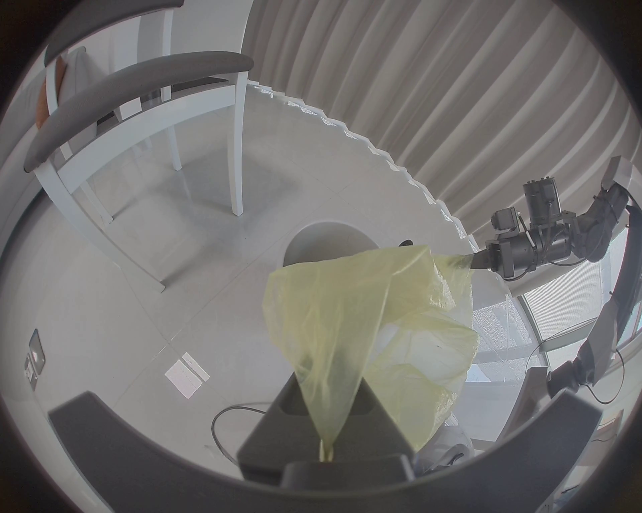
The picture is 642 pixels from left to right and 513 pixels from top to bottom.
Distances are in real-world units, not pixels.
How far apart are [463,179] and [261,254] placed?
51.67 inches

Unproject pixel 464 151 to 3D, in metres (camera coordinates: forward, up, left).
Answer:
(0.792, 0.677, -0.912)

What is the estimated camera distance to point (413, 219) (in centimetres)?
89.1

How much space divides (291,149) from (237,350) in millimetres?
901

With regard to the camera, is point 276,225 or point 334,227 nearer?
point 334,227

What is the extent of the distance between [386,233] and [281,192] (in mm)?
484

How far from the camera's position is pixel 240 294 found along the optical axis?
0.439 metres

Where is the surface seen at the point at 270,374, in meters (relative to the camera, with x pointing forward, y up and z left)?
(0.374, -0.294, 0.127)

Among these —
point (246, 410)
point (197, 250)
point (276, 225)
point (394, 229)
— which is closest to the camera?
point (246, 410)

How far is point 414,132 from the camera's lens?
2.937 feet

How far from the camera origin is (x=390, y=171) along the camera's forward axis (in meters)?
1.069

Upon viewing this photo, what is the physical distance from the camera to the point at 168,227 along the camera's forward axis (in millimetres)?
433

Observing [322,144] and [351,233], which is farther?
[322,144]

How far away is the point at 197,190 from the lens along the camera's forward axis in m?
0.523

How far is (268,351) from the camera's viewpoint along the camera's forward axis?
0.399 meters

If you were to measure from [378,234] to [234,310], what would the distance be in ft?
2.018

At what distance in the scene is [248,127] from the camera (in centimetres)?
79.7

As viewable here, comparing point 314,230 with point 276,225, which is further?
point 276,225

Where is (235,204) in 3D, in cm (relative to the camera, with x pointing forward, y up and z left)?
(49.2, 16.2, 26.8)

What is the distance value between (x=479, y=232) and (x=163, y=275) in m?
1.820

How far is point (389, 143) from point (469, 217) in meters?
0.811

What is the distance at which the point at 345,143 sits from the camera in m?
1.036

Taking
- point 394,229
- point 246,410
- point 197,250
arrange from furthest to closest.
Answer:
point 394,229, point 197,250, point 246,410
